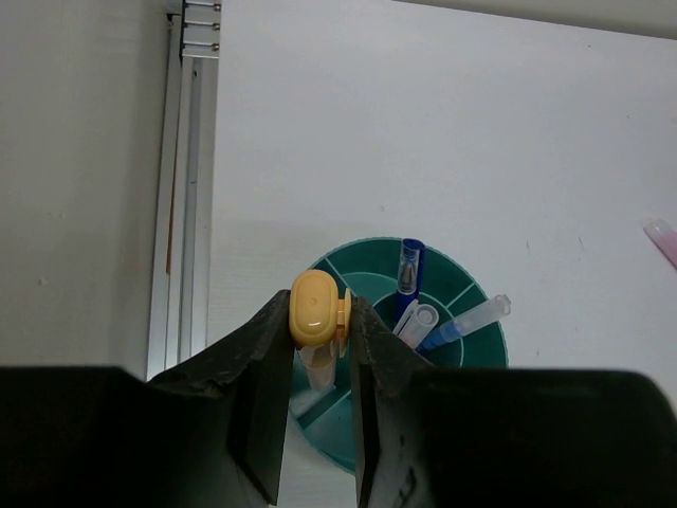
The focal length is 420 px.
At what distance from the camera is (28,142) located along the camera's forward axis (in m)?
0.284

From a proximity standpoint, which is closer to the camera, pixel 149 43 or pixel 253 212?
pixel 253 212

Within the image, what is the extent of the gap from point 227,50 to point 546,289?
1.316ft

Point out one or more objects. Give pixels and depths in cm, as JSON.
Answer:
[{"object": "metal rail", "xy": [188, 191], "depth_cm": 38.9}, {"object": "orange-capped marker", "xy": [314, 308], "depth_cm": 12.4}]

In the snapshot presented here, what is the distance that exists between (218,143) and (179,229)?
0.088 m

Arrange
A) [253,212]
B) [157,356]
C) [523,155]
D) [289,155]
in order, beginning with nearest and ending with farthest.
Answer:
[157,356] < [253,212] < [289,155] < [523,155]

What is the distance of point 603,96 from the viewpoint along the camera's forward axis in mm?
515

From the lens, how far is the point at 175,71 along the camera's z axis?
0.435m

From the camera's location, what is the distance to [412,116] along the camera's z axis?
1.454ft

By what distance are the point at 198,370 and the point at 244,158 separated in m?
0.335

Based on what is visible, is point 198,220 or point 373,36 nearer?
point 198,220

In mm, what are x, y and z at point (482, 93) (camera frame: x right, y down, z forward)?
(166, -189, 476)

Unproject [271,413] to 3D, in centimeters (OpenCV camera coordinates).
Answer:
(-1.6, 3.8, 10.1)

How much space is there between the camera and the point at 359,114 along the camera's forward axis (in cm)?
43.1

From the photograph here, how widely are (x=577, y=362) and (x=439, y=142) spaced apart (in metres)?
0.253

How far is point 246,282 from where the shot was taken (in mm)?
347

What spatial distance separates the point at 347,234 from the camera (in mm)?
381

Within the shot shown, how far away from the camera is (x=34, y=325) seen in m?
0.267
